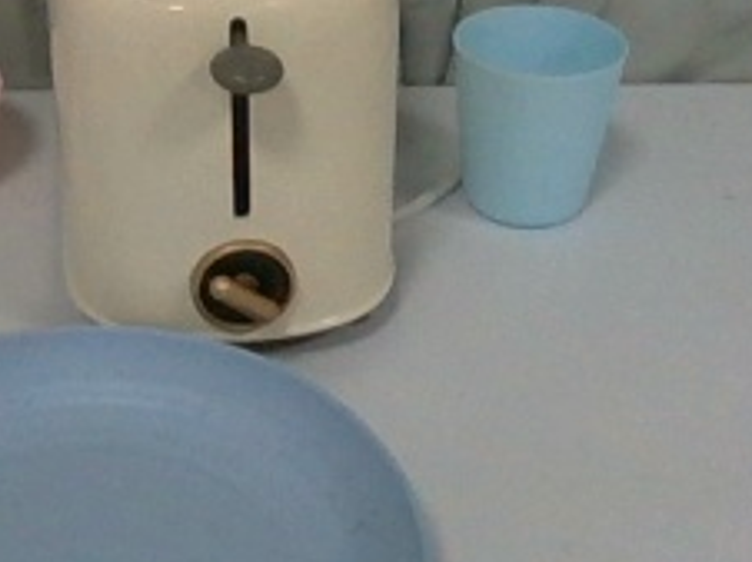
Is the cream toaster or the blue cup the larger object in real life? the cream toaster
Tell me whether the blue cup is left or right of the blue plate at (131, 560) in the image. right
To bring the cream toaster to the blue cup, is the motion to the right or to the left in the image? right
